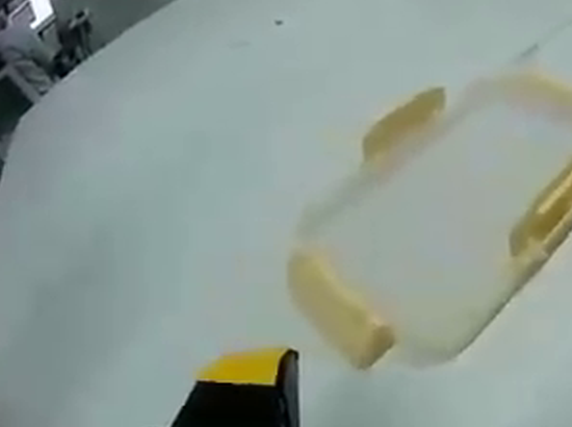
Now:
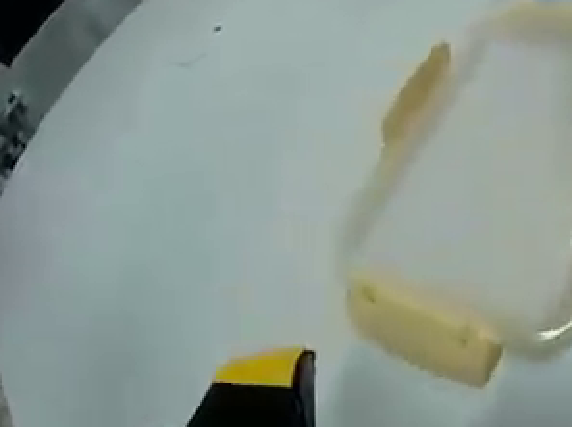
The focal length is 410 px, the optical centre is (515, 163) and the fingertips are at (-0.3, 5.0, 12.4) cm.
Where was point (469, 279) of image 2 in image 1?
[389, 279]
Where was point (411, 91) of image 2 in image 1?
[396, 120]
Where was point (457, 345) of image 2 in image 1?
[352, 323]
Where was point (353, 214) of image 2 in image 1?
[314, 208]
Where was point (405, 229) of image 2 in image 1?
[353, 229]
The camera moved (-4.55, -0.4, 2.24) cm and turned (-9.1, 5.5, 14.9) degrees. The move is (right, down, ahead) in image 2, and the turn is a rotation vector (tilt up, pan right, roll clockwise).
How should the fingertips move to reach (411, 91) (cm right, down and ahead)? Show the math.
Same point in image 1: (396, 120)
Lens distortion: small
With the camera's turn undone = (396, 120) rotated by (9.1, -5.5, -14.9) degrees = (333, 90)
Shift in x = 333 - 411 = -78 px
Pixels from centre = 333 - 515 = -182 px
Depth = (focal length * move right - pixels from centre * move ahead) / shift = (410 * (-4.55) - (-182) * 2.24) / (-78) = (-1865.5 - (-407.68)) / (-78) = -1457.82 / (-78) = 18.7 cm
Right of the camera ≈ -4.9 cm
Down from the camera ≈ -3.4 cm
Offset = (right, down, depth) - fingertips = (-4.9, -3.4, 18.7) - (-0.3, 5.0, 12.4) = (-4.6, -8.4, 6.3) cm
Between the fingers? no
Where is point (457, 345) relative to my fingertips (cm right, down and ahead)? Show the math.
Same point in image 1: (352, 323)
Lens distortion: too large to triangulate
Depth ≈ 13.7 cm
Right of the camera ≈ -2.1 cm
Down from the camera ≈ 6.6 cm
Offset = (right, down, depth) - fingertips = (-2.1, 6.6, 13.7) - (-0.3, 5.0, 12.4) = (-1.8, 1.6, 1.3) cm
Between the fingers? maybe
